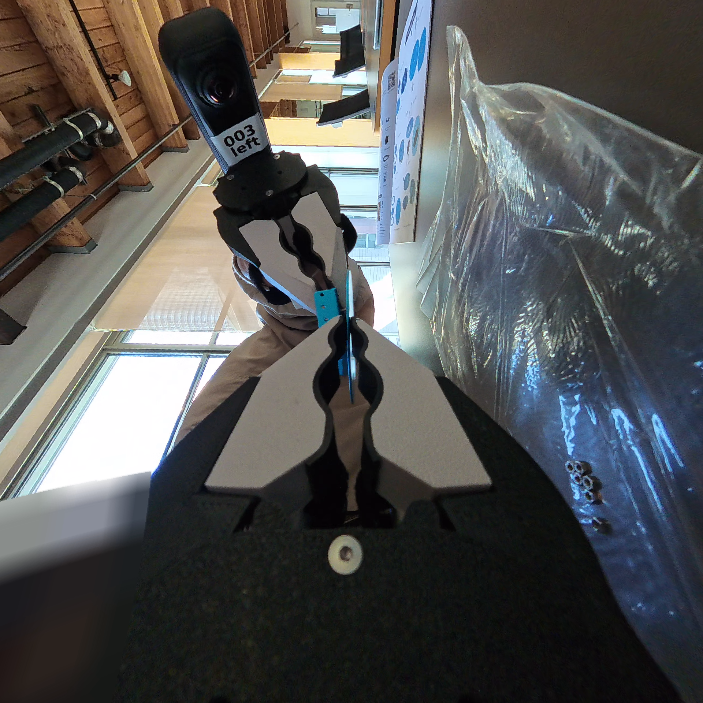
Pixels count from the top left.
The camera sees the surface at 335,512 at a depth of 32.1cm.
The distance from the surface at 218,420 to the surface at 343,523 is 30.1cm.
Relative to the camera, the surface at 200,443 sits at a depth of 7.3cm.
